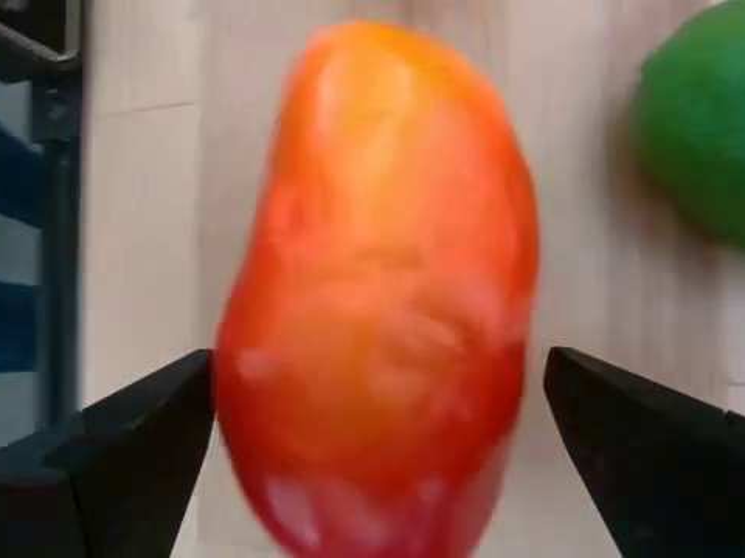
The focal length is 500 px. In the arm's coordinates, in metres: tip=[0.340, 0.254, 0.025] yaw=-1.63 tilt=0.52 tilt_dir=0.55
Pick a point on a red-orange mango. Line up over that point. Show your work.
Red-orange mango: pixel (377, 279)
Spot straight below the gripper: (381, 367)
Gap right in the image ~ 0.005 m
Gap up in the image ~ 0.017 m
Image right, in the arm's axes = (cos(yaw), sin(yaw)) = (cos(-1.63), sin(-1.63)) = (-0.059, -0.998)
Image up, in the arm's axes = (-sin(yaw), cos(yaw)) = (0.998, -0.059)
Move = gap right * image right + gap up * image up = 0.005 * (-0.059, -0.998) + 0.017 * (0.998, -0.059) = (0.017, -0.006) m
New position = tip + move = (0.340, 0.254) + (0.017, -0.006) = (0.357, 0.248) m
Distance to move = sqrt(0.017**2 + (-0.006)**2) = 0.018 m
Lined up before moving (within 0.02 m)? 0.018 < 0.02, so yes
